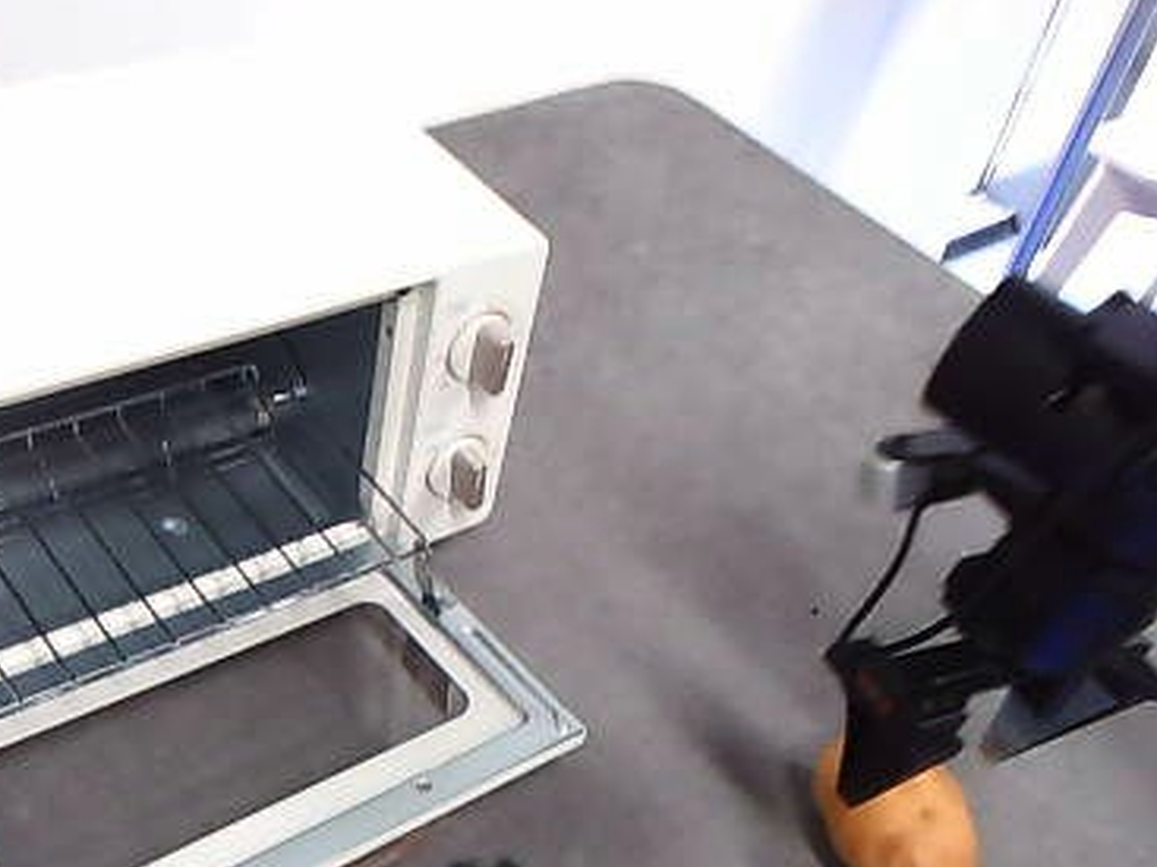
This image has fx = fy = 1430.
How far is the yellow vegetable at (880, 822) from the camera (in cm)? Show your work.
Physical span ≈ 6.4 cm
Opposite edges: (829, 840), (963, 793)
Span in the image = √((963 − 829)² + (840 − 793)²) = 142 px
Distance = focal length × physical span / span in the image = 1430 × 6.4 / 142 = 64.5 cm
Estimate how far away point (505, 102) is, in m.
1.151
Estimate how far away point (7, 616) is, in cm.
66.0
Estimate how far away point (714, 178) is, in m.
1.104
